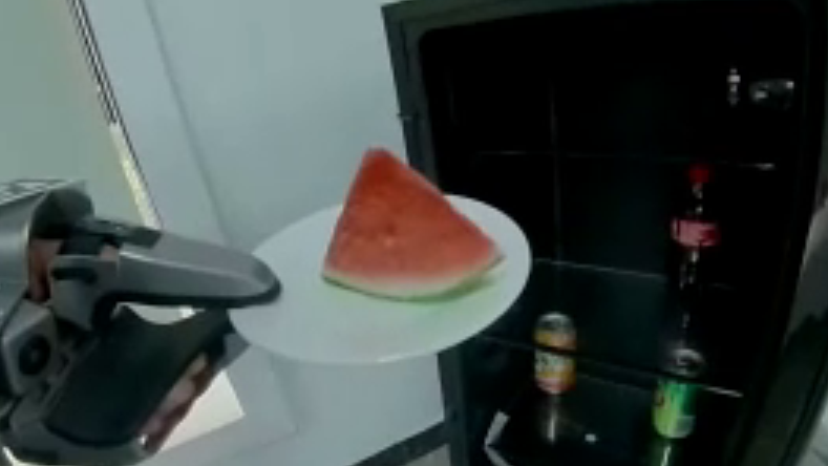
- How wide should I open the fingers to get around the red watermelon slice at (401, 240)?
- I'd say 5 centimeters.
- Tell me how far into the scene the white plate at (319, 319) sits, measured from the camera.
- It's roughly 21 centimeters from the lens.
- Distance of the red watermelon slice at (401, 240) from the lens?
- Estimated at 20 centimeters.
